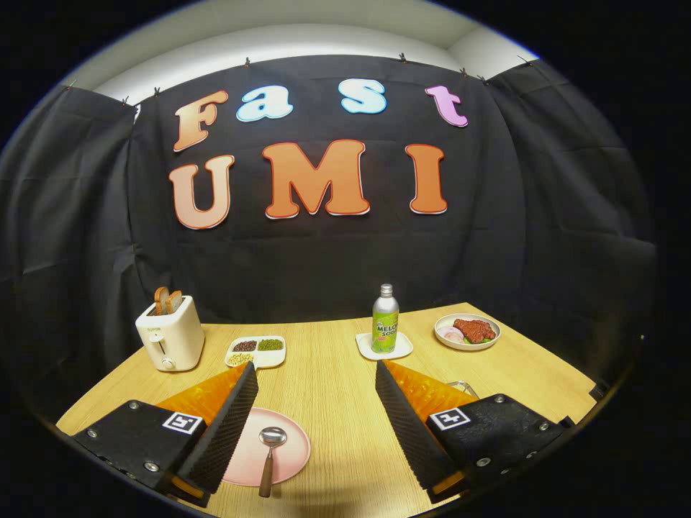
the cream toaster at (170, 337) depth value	0.389m.
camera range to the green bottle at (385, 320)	0.509m.
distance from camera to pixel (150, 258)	0.748m.
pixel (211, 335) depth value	0.632m.
